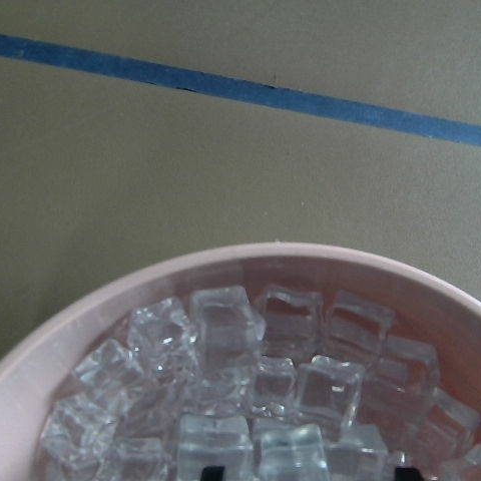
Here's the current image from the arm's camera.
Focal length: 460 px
[request] Depth to the ice cube @ (356, 325), please. Answer in cm. A rough figure will do. Format: JSON
[reply] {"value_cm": 17}
[request] Looking at the picture, what's the actual width of the ice cube @ (356, 325)? Answer in cm. A rough figure will do. Format: JSON
[reply] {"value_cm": 2}
